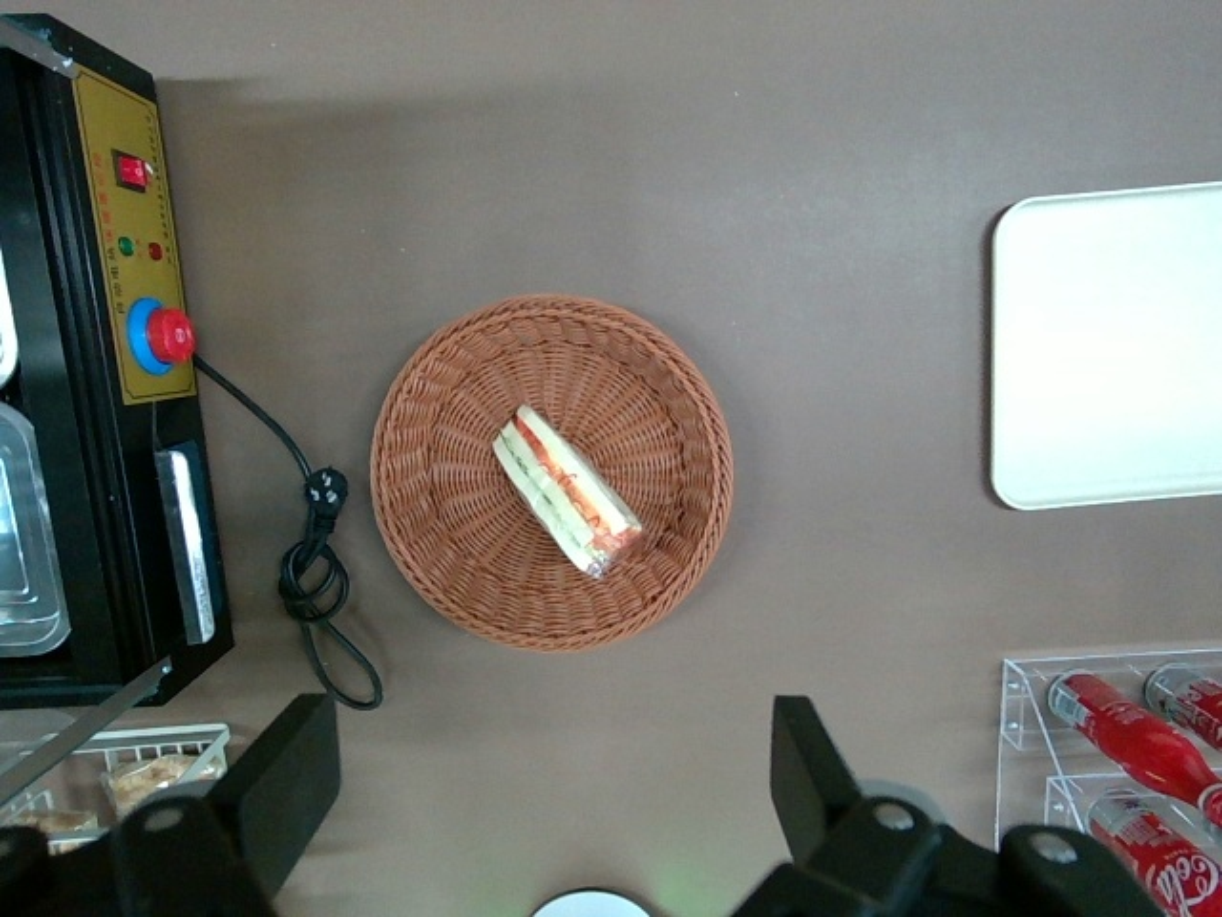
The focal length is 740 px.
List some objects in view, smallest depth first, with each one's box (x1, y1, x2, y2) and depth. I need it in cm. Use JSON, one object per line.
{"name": "wrapped sandwich", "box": [493, 405, 642, 577], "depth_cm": 53.8}
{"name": "clear plastic container", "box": [0, 403, 71, 657], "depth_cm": 55.4}
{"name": "red soda bottle", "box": [1048, 672, 1222, 825], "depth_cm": 56.5}
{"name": "red soda bottle", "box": [1088, 789, 1222, 917], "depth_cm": 56.7}
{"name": "round wicker basket", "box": [370, 294, 733, 651], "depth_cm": 62.2}
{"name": "white rectangular tray", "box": [991, 181, 1222, 510], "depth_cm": 62.7}
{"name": "wrapped sandwich", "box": [103, 755, 223, 818], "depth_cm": 68.2}
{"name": "wrapped sandwich", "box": [6, 810, 99, 854], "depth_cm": 69.1}
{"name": "clear plastic organizer", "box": [0, 724, 231, 852], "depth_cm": 70.0}
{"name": "clear plastic organizer", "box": [995, 648, 1222, 856], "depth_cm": 70.7}

